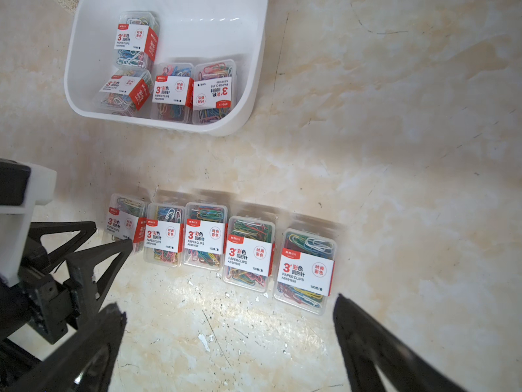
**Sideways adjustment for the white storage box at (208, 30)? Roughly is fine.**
3 cm to the left.

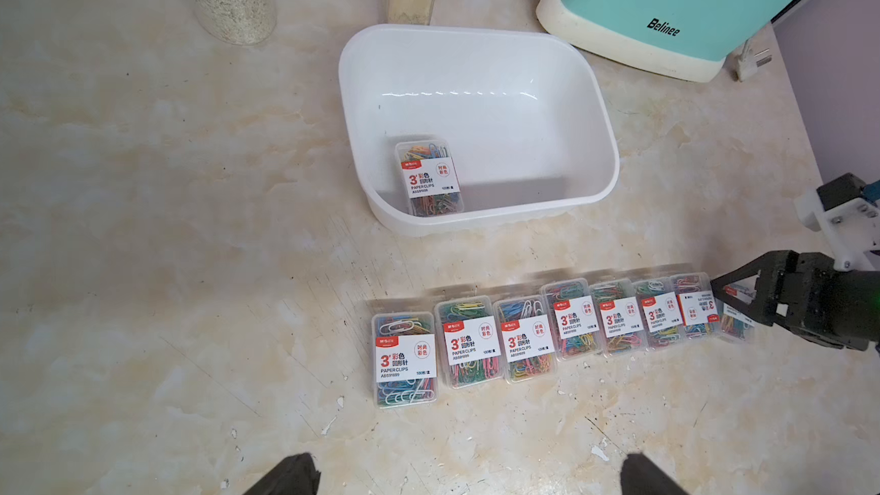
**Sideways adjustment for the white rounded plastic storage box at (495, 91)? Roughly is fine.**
4 cm to the right.

